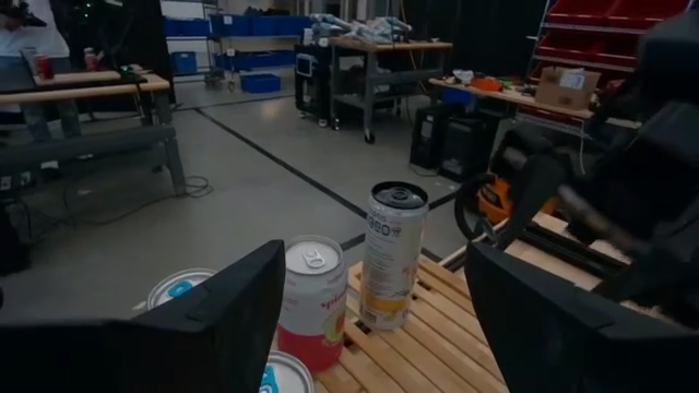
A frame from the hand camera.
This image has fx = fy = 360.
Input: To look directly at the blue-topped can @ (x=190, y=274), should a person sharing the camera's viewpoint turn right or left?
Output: Left
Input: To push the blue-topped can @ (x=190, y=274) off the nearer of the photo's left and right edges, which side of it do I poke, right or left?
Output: Right
